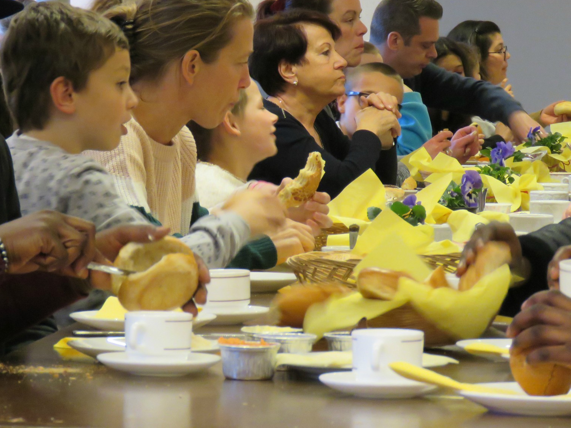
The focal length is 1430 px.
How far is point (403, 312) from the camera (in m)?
1.773
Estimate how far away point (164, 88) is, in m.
2.922
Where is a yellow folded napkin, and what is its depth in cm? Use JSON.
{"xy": [420, 296], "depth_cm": 175.1}
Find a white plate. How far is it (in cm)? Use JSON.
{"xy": [120, 345], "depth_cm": 178.0}
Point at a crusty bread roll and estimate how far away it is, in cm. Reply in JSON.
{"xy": [155, 275], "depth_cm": 184.5}
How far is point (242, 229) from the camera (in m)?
2.373
